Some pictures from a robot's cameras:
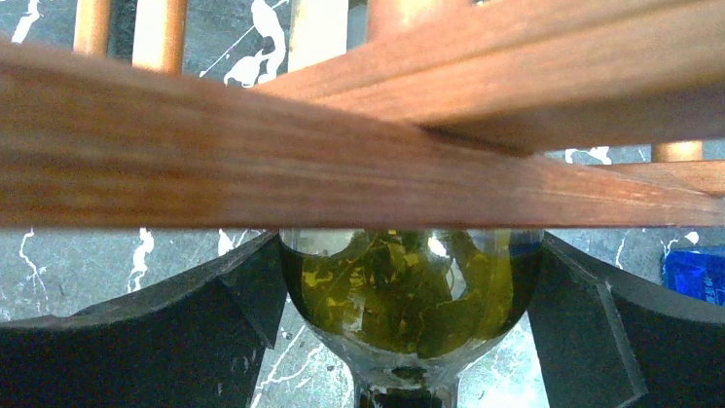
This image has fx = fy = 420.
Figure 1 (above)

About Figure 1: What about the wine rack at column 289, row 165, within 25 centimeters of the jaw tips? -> Yes
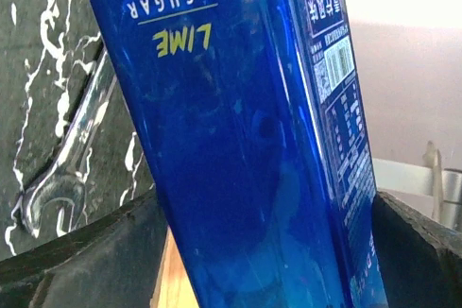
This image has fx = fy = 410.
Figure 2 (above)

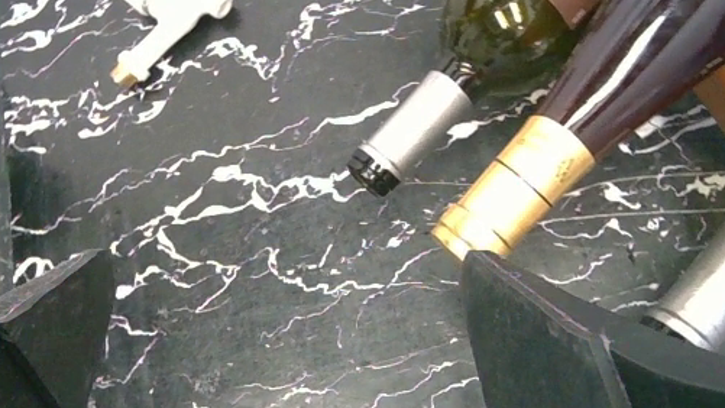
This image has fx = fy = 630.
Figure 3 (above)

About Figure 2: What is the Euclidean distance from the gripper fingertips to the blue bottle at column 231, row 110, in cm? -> ~5.1 centimeters
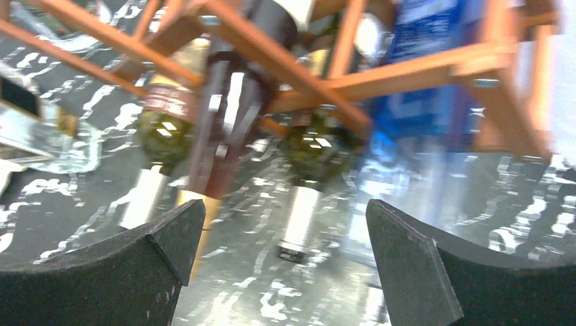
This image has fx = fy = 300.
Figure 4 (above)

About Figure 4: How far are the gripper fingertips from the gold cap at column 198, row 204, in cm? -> ~4.2 centimeters
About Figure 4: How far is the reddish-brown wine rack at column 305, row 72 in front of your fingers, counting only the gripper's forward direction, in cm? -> ~9.5 centimeters
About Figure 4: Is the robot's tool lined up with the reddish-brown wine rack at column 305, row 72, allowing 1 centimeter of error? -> No
